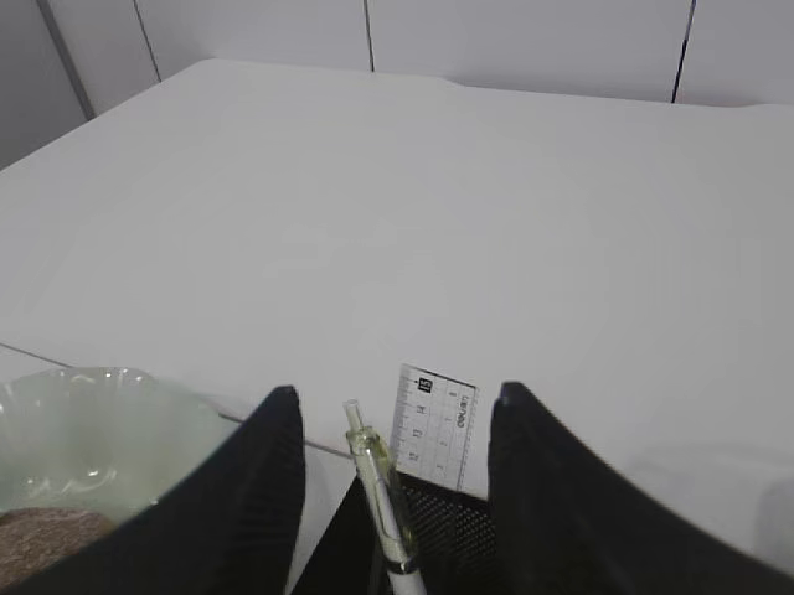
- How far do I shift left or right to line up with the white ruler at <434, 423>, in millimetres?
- Measured left/right from the fingertips, the white ruler at <434, 423> sits 16 millimetres right.
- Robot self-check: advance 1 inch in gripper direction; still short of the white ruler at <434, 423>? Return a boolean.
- true
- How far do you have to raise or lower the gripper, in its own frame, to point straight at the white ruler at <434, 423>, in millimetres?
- The gripper's vertical error to the white ruler at <434, 423>, expressed in its own frame, is 66 millimetres down.
